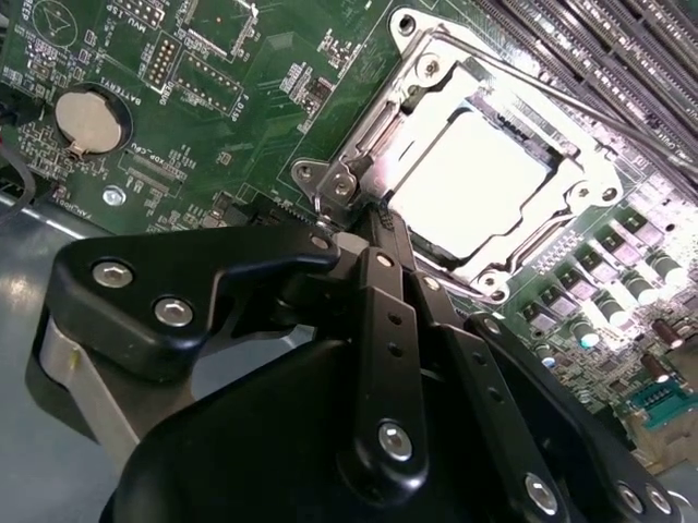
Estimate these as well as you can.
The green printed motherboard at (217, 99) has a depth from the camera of 13.9 centimetres.
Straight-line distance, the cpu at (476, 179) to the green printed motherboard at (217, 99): 8.9 centimetres.
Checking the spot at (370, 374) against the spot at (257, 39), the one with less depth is the spot at (370, 374).
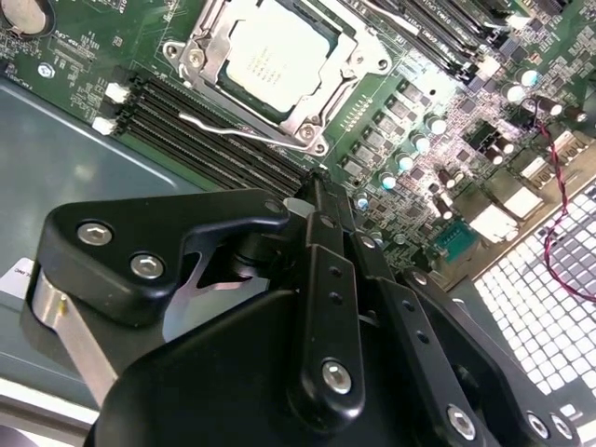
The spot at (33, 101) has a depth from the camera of 20.1 centimetres.
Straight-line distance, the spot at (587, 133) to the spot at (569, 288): 9.3 centimetres.
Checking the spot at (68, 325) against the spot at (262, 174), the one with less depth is the spot at (68, 325).
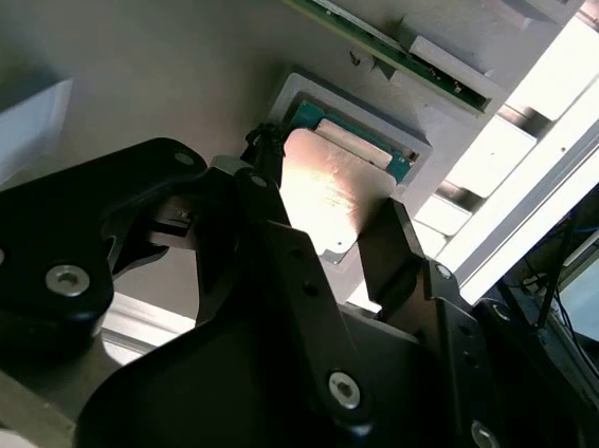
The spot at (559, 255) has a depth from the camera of 99.2 centimetres.
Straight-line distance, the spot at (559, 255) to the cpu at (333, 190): 104.0 centimetres.
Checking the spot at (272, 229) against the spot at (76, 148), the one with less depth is the spot at (272, 229).
